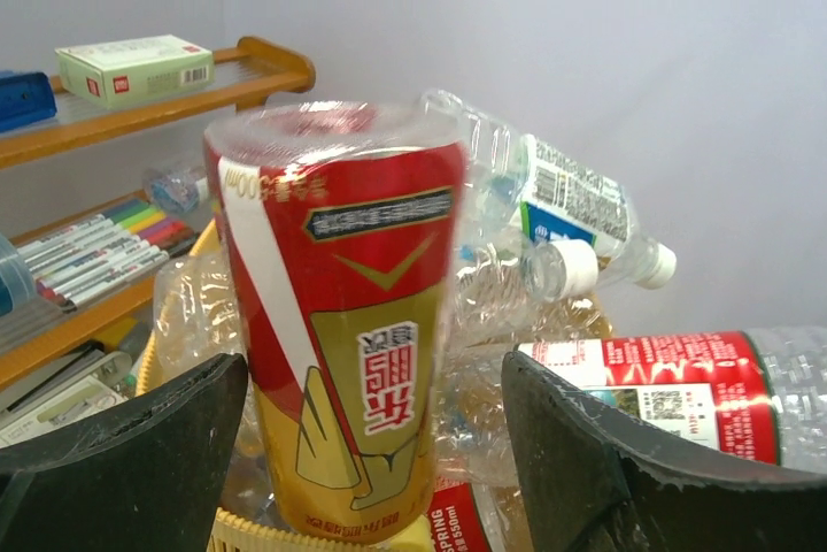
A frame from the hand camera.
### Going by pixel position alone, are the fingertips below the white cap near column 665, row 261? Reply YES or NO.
YES.

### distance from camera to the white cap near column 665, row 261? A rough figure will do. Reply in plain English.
That's 320 millimeters.

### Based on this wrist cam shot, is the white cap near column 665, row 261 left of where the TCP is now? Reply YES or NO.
NO

